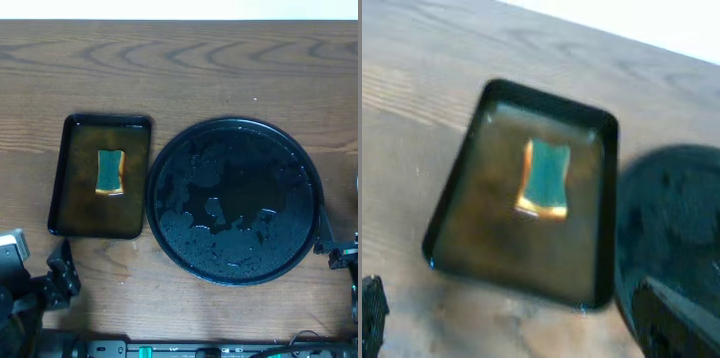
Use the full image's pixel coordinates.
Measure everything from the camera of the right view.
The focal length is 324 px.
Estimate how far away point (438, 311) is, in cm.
30.2
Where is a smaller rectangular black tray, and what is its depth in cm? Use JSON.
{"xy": [478, 229], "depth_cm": 35.2}
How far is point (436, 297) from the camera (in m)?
0.31
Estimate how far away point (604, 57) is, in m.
0.57
